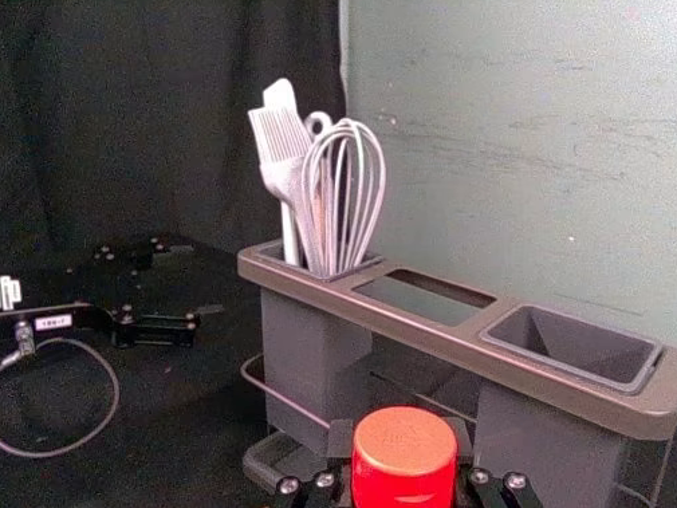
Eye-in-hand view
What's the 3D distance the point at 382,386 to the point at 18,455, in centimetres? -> about 27.7 centimetres
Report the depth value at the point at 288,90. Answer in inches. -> about 12.5 inches
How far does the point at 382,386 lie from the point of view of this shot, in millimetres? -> about 475 millimetres
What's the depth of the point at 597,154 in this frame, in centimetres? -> about 69.0 centimetres
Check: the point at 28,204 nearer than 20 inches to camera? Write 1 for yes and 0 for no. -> 0
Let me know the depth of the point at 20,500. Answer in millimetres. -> about 350 millimetres
